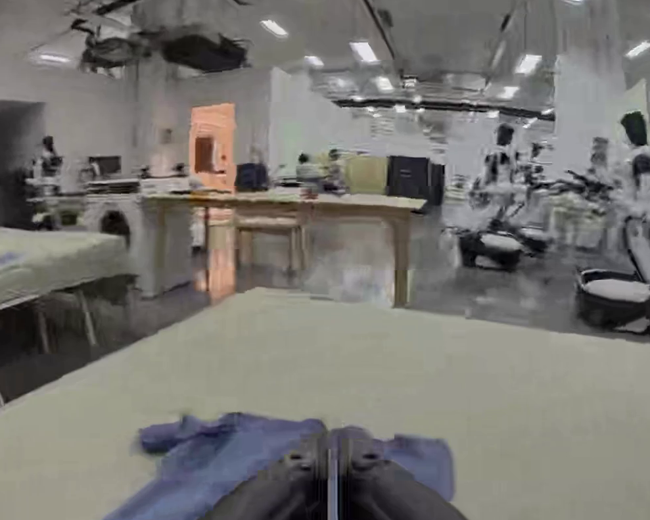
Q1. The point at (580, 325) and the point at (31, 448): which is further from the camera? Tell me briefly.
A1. The point at (580, 325).

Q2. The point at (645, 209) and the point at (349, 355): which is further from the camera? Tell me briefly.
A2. The point at (645, 209).

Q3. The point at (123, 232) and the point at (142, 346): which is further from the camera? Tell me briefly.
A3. The point at (123, 232).

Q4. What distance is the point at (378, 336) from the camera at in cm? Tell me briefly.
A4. Close to 98.8 centimeters.

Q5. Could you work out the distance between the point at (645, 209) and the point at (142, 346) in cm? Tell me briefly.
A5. About 275.5 centimeters, straight-line.

